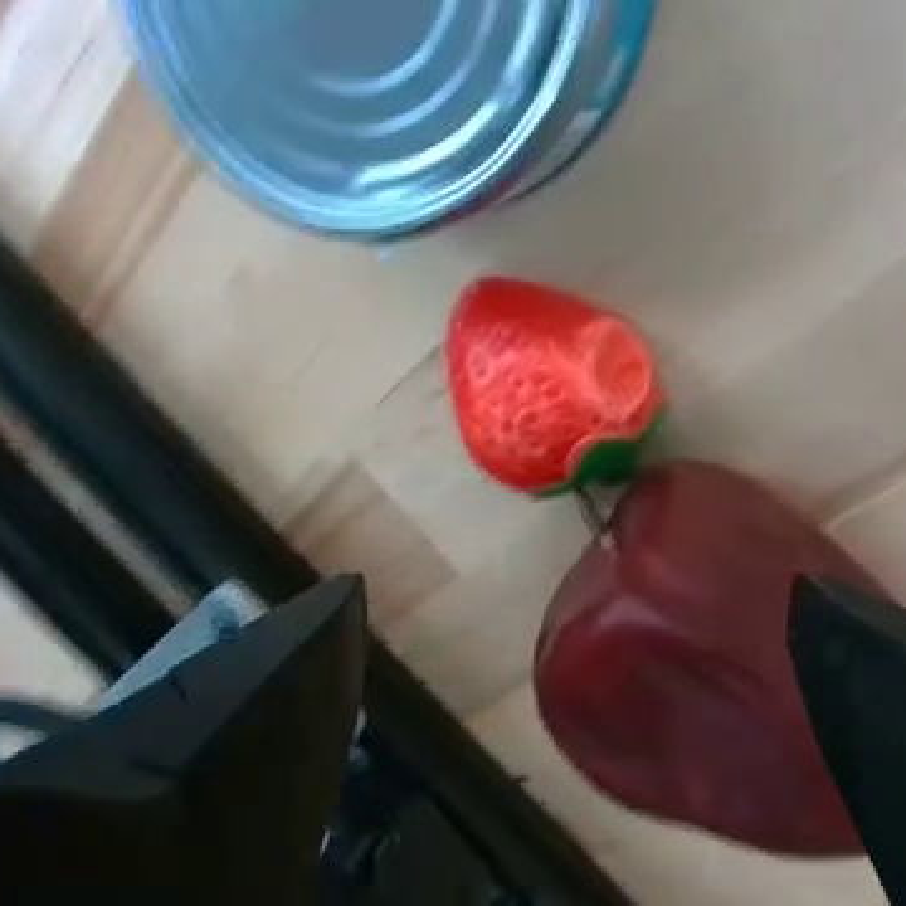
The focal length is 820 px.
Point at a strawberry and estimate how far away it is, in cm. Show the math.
Pixel: (547, 361)
Edges: (446, 347), (642, 438)
Size in pixels = √((642 − 446)² + (438 − 347)²) = 216 px
True size ≈ 4.3 cm
Distance = focal length × true size ÷ size in pixels = 820 × 4.3 ÷ 216 = 16.3 cm
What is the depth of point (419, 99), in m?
0.124
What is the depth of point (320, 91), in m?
0.128
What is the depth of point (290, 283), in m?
0.184
